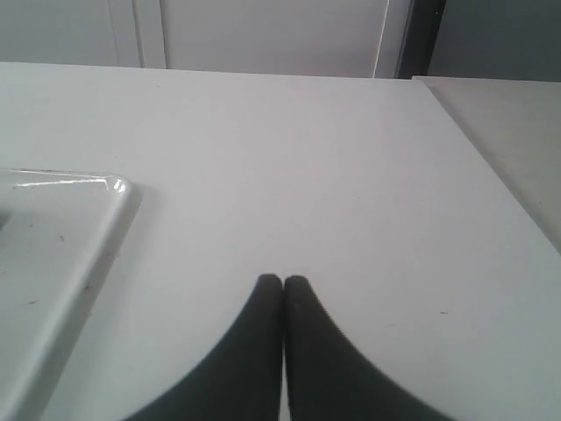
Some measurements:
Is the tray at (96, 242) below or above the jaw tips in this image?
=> above
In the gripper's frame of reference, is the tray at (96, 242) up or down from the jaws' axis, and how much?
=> 4.1 in down
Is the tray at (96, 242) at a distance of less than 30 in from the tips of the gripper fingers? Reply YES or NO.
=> YES
